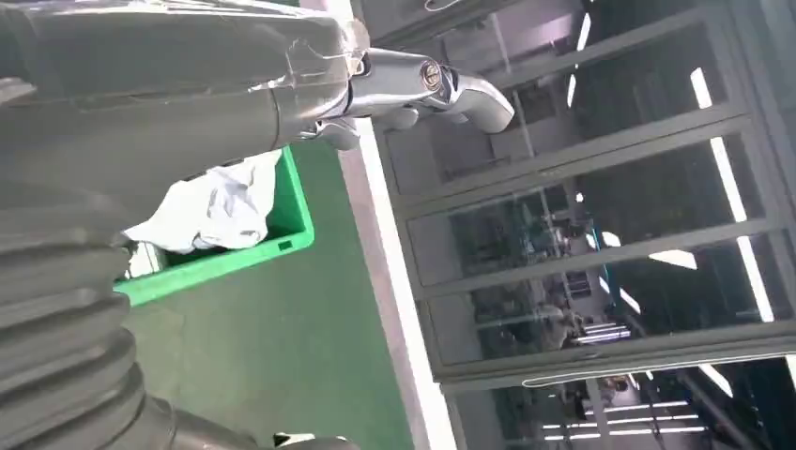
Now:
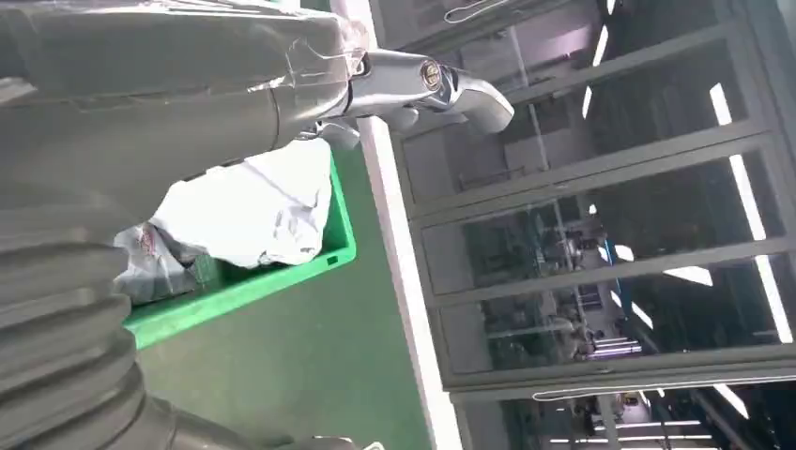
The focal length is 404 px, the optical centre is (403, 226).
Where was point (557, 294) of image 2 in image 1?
[545, 282]
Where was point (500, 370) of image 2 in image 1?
[491, 359]
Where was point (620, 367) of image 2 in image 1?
[609, 351]
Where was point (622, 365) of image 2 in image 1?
[611, 349]
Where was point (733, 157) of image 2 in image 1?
[714, 140]
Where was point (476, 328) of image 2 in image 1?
[466, 318]
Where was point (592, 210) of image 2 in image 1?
[579, 198]
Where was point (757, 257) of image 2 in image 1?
[739, 238]
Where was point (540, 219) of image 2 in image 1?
[527, 209]
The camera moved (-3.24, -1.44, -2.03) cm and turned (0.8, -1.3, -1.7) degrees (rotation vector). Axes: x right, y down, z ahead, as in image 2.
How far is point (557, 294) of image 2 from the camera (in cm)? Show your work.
Same point in image 1: (545, 282)
Lens distortion: small
Without the rotation = (545, 282) rotated by (-0.8, 1.3, 1.7) degrees = (554, 293)
Disparity in x = 554 − 557 = -3 px, too small to triangulate
Depth ≈ 267.1 cm
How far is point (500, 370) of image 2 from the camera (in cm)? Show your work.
Same point in image 1: (491, 359)
Lens distortion: small
Without the rotation = (491, 359) rotated by (-0.8, 1.3, 1.7) degrees = (497, 369)
Disparity in x = 497 − 500 = -3 px, too small to triangulate
Depth ≈ 275.1 cm
